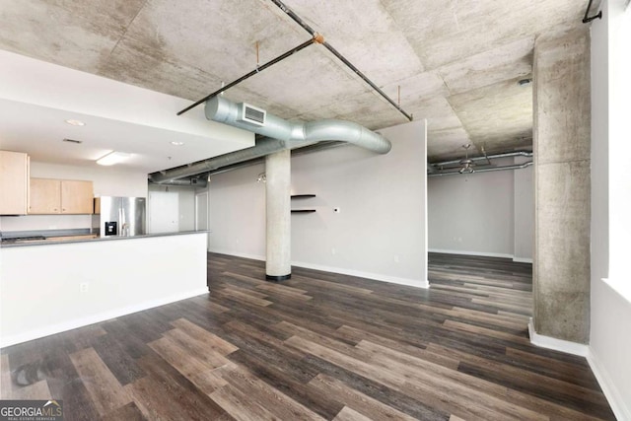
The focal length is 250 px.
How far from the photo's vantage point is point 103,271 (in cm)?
340

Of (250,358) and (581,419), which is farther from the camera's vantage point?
(250,358)

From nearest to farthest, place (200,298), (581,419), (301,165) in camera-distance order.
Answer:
(581,419), (200,298), (301,165)

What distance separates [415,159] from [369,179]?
1005 millimetres

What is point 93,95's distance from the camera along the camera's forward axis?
2.80 metres

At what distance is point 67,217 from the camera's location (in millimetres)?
5668

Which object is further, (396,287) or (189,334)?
(396,287)

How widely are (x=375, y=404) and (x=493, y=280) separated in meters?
4.54

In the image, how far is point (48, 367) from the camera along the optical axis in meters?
2.28

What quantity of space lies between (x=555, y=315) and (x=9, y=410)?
4.64 metres

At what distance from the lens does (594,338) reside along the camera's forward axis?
7.37 feet

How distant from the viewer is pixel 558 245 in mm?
2488

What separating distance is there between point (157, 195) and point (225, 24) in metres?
8.72

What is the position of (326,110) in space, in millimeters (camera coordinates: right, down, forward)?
(188, -1649, 4195)

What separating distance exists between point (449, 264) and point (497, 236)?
2360 mm

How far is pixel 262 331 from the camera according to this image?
9.69ft

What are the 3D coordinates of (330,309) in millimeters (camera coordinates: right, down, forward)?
(220, 1417, 3641)

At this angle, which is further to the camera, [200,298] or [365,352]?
[200,298]

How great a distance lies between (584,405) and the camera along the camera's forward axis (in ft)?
5.85

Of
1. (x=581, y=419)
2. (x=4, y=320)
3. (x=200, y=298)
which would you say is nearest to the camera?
(x=581, y=419)

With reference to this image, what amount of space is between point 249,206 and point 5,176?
4785 mm

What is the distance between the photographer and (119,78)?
2.94 meters

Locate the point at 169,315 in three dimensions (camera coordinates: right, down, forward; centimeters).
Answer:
(-202, 144, 349)
